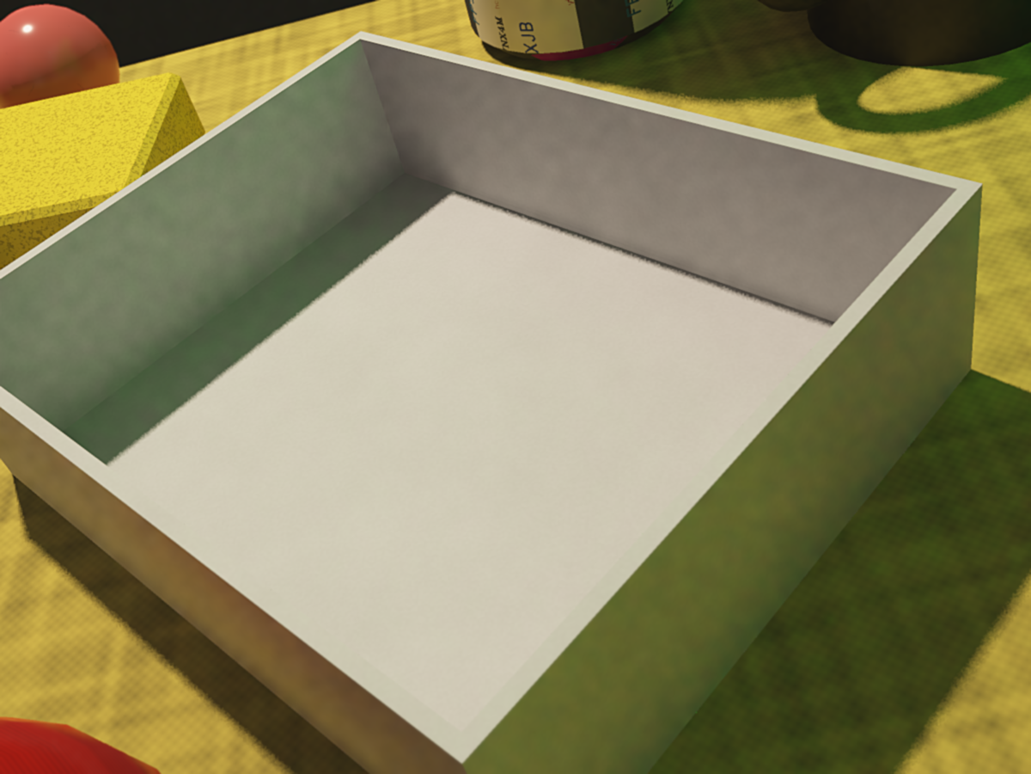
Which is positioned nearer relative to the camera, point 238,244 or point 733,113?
point 238,244

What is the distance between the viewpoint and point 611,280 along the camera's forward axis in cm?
27.4

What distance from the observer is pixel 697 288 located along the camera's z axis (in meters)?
0.265

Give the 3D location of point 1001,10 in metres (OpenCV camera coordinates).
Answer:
(0.127, -0.098, 0.304)

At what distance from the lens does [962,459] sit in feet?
0.712

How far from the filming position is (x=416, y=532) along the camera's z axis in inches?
9.04

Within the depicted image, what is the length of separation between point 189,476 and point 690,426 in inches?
4.34

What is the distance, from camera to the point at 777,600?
0.658 ft

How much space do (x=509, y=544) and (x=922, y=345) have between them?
0.084 meters

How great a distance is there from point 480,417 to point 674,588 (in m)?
0.088

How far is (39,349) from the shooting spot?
26.6 centimetres

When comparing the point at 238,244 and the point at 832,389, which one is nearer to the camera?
the point at 832,389

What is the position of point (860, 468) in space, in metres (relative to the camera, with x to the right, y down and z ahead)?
(0.062, 0.015, 0.208)

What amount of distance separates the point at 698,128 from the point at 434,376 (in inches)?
3.12

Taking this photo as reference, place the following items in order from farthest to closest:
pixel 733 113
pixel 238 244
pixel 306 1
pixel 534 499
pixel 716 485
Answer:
1. pixel 306 1
2. pixel 733 113
3. pixel 238 244
4. pixel 534 499
5. pixel 716 485

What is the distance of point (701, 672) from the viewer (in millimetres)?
187

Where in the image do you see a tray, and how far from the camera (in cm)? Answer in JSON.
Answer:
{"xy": [484, 395], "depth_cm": 25.4}

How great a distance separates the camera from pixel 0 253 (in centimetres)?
31.4
